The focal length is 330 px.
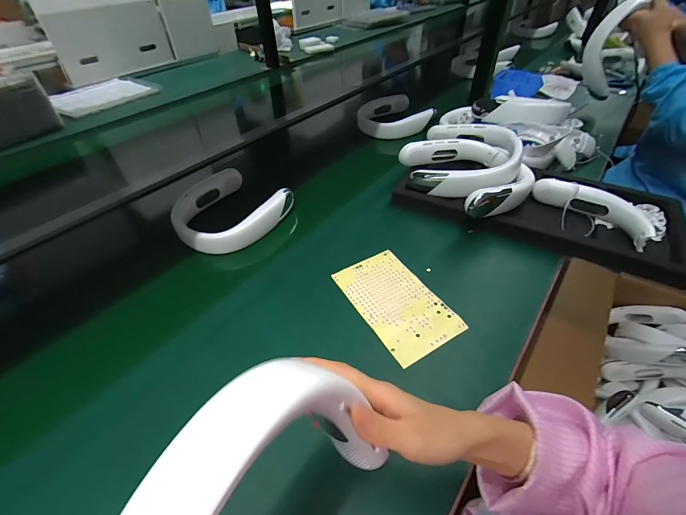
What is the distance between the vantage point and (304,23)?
191.3 cm

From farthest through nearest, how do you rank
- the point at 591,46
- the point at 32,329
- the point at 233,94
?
the point at 233,94 > the point at 32,329 > the point at 591,46

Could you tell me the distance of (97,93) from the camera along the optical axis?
1160 mm

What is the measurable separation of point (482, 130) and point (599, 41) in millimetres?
442

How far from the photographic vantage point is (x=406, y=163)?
0.695m

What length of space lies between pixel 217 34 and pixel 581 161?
1695 millimetres

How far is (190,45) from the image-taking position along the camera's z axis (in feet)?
4.843

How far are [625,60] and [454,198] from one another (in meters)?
1.073

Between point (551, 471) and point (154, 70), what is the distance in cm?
178.8

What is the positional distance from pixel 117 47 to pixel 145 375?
1.443 meters

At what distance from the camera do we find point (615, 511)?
0.266 m

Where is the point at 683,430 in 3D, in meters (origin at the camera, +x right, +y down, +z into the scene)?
(0.664, 0.336, 0.643)

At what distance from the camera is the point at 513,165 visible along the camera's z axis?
1.991 feet

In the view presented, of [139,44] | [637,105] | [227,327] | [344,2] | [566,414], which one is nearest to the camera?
[566,414]

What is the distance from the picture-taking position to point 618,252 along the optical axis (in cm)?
52.2

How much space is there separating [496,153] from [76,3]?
1495 mm

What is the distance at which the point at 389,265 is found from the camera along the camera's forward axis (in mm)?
546

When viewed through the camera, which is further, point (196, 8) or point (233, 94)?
point (233, 94)

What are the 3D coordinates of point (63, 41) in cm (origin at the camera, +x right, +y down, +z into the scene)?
(-99.2, -76.6, 117.1)

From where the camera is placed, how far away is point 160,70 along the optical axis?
4.668 feet

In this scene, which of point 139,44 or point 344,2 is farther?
point 344,2

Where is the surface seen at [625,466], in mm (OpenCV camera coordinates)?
(238, 176, 278)

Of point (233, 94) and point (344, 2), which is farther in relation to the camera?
point (233, 94)
